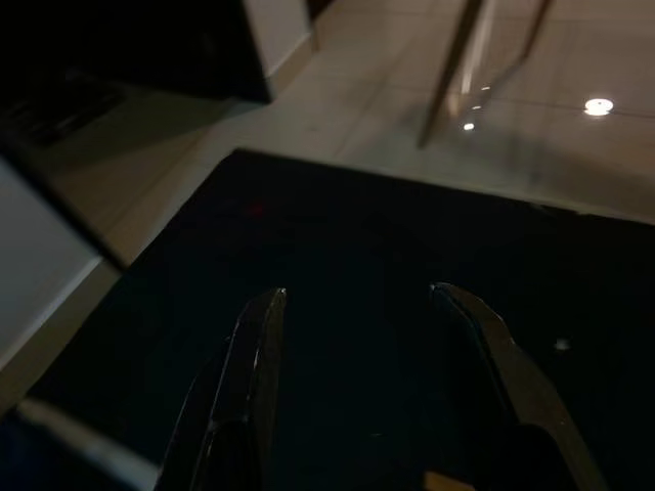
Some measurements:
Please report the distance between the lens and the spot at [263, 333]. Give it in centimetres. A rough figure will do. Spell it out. Nine centimetres.
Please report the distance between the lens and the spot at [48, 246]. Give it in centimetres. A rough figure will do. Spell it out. Ninety-one centimetres.
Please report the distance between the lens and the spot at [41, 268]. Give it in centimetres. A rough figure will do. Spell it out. Ninety-one centimetres.
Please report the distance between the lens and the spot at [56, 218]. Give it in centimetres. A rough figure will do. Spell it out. Ninety centimetres.
